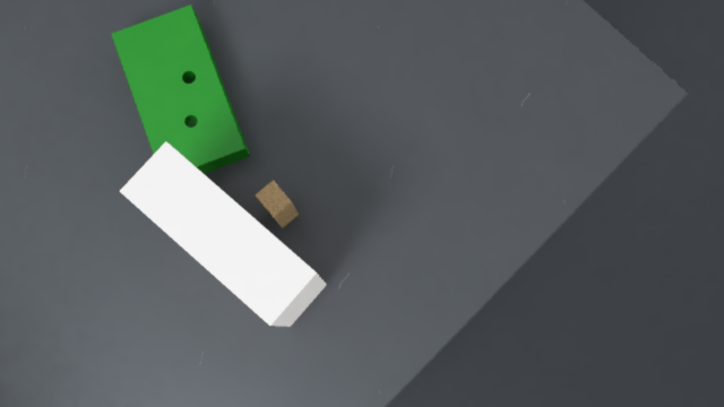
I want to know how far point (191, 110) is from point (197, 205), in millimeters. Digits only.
187
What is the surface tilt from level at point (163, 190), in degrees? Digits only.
0
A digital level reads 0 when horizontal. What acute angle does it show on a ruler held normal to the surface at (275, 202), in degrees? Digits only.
90
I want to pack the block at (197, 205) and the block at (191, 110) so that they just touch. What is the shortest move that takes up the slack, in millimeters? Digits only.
7
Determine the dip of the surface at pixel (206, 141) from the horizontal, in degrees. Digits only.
0
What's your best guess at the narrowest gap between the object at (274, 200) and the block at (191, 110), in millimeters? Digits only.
57
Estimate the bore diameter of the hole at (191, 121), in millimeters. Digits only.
14
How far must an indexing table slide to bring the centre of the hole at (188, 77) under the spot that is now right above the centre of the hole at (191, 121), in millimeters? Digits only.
50
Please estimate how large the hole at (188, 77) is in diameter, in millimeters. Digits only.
15
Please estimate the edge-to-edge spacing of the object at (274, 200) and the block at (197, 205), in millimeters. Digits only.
14
